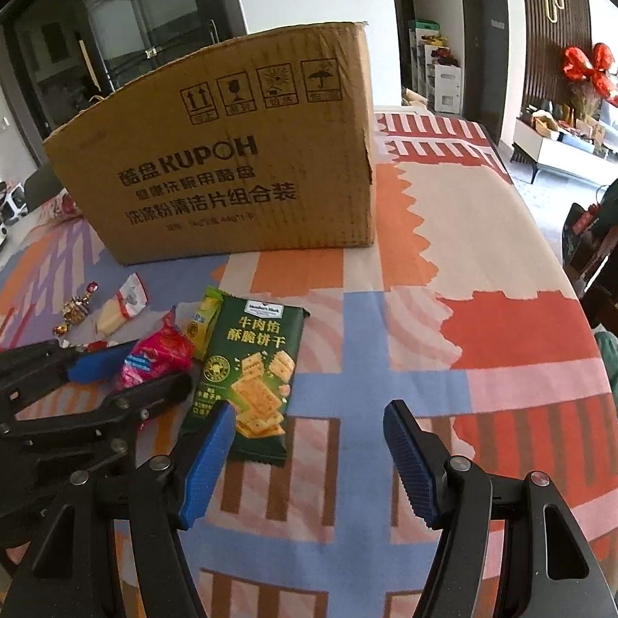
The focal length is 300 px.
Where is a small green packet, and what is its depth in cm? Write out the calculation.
Position in the image: (252, 350)
Endpoints: (202, 371), (291, 387)
Size in the image = √((291 - 202)² + (387 - 371)²) = 90 px
Real size ≈ 4.4 cm
Depth = focal length × real size / size in the image = 300 × 4.4 / 90 = 14.7 cm
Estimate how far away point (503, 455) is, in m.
0.109
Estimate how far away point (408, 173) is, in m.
0.254
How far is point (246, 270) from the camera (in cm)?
20.4
